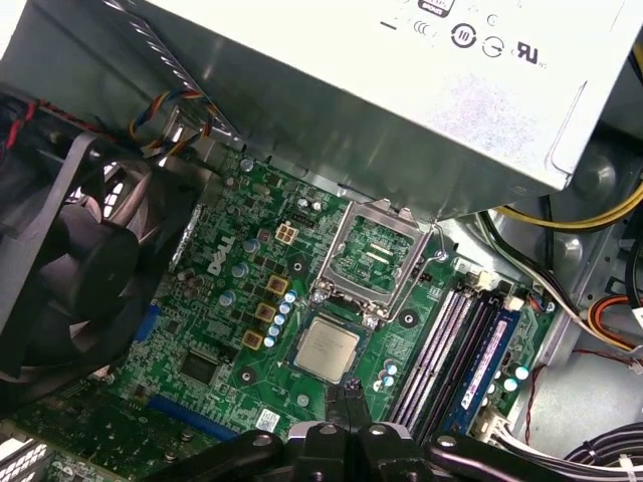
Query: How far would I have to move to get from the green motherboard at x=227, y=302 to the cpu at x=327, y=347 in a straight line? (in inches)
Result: Around 2.6 in, point to point.
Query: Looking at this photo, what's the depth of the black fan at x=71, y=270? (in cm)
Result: The depth is 13.5 cm.
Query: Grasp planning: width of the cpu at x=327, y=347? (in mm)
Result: The cpu at x=327, y=347: about 34 mm.
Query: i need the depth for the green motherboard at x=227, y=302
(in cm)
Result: It's about 23.9 cm away.
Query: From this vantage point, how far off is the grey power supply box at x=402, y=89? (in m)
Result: Its depth is about 0.105 m.
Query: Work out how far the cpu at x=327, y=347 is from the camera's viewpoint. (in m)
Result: The cpu at x=327, y=347 sits about 0.240 m away.
